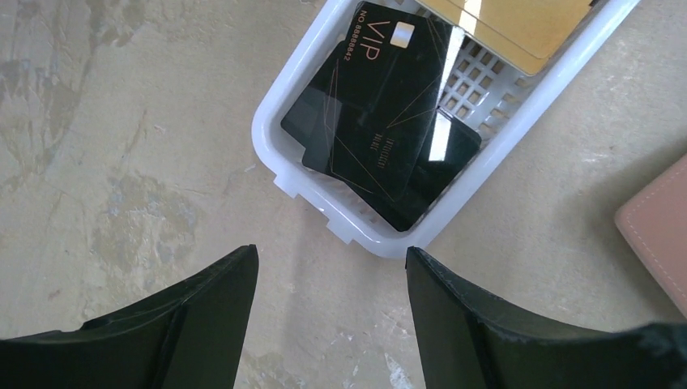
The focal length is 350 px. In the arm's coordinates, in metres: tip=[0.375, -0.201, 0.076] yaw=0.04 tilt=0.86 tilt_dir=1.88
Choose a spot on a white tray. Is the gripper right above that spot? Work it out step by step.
White tray: at (499, 100)
Where the gripper would land: (344, 247)
Error right in the image ≈ 0.073 m
Error up in the image ≈ 0.075 m
Image right, in the arm's axes = (cos(yaw), sin(yaw)) = (cos(0.04), sin(0.04)) = (0.999, 0.040)
Image up, in the arm's axes = (-sin(yaw), cos(yaw)) = (-0.040, 0.999)
Move = error right × image right + error up × image up = 0.073 × (0.999, 0.040) + 0.075 × (-0.040, 0.999) = (0.070, 0.078) m
Goal = tip + move = (0.375, -0.201) + (0.070, 0.078) = (0.445, -0.123) m
Length of the move = √(0.070² + 0.078²) = 0.105 m
Lined up (within 0.02 m)? 0.105 ≥ 0.02, so no
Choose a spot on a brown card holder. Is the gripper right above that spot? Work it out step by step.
Brown card holder: at (652, 216)
Where the gripper would land: (344, 247)
Error right in the image ≈ 0.132 m
Error up in the image ≈ 0.017 m
Image right, in the arm's axes = (cos(yaw), sin(yaw)) = (cos(0.04), sin(0.04)) = (0.999, 0.040)
Image up, in the arm's axes = (-sin(yaw), cos(yaw)) = (-0.040, 0.999)
Move = error right × image right + error up × image up = 0.132 × (0.999, 0.040) + 0.017 × (-0.040, 0.999) = (0.131, 0.022) m
Goal = tip + move = (0.375, -0.201) + (0.131, 0.022) = (0.506, -0.179) m
Length of the move = √(0.131² + 0.022²) = 0.133 m
Lined up (within 0.02 m)? 0.133 ≥ 0.02, so no
